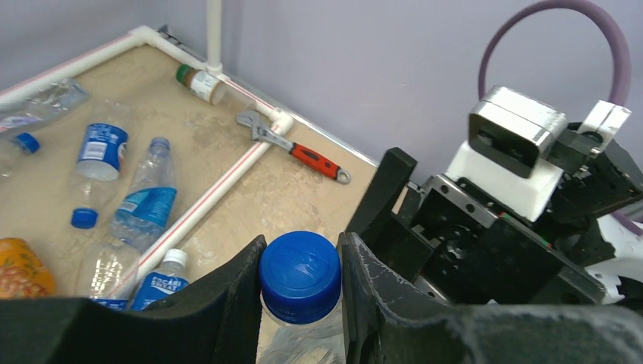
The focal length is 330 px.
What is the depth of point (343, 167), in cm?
69.1
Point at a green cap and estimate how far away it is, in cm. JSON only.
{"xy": [183, 68], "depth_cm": 66.6}
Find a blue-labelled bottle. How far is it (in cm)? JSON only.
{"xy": [139, 221], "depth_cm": 47.2}
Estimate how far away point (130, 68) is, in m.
0.67
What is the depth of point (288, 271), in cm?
11.4
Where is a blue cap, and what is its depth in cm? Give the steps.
Location: (300, 269)
Opposite edges: (300, 231), (300, 324)
Span in pixels = 324 − 231 = 93 px
Real span ≈ 3.3 cm
Distance = focal length × real span ÷ span in pixels = 330 × 3.3 ÷ 93 = 11.7 cm
